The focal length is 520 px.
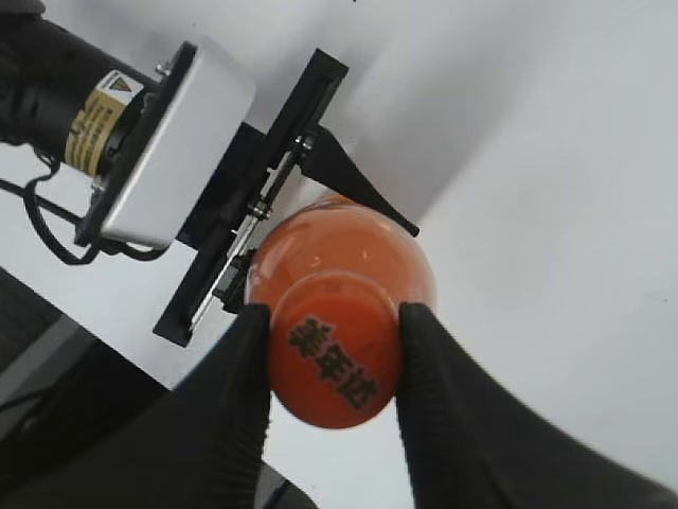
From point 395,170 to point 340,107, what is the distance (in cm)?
5.3

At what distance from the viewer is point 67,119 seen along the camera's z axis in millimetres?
221

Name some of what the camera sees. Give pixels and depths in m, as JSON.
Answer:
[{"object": "cap", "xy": [337, 345], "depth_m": 0.106}]

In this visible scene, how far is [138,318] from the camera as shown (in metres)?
0.35

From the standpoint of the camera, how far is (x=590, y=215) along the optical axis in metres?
0.33

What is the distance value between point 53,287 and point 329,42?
243 millimetres

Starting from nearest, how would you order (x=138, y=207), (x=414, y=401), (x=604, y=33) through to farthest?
(x=414, y=401), (x=138, y=207), (x=604, y=33)

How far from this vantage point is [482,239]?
337 mm

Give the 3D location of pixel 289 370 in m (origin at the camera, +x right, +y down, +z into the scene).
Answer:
(-0.011, 0.028, 0.107)

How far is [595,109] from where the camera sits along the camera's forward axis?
0.32 meters

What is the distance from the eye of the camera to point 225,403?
79 millimetres

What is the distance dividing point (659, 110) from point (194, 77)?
0.946 feet

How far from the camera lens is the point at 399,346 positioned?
0.11 m

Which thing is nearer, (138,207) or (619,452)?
(138,207)

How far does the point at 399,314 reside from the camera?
0.11 m

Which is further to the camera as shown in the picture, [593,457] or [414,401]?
[414,401]

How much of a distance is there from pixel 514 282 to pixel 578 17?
166 mm

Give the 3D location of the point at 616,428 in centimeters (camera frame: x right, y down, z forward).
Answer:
(18.4, 13.0, 35.1)
